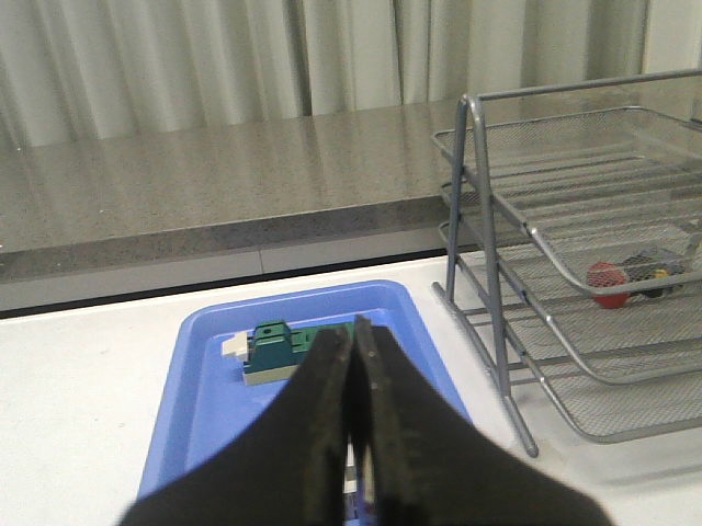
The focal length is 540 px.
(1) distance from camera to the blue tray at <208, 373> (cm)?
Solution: Somewhere near 57.3 cm.
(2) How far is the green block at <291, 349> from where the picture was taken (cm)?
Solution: Depth: 53.9 cm.
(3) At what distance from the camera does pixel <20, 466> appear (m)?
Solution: Approximately 0.484 m.
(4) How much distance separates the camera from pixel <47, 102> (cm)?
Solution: Roughly 115.5 cm.
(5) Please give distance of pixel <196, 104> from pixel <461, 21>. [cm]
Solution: About 62.0 cm apart.
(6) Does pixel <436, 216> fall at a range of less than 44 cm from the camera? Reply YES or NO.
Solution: NO
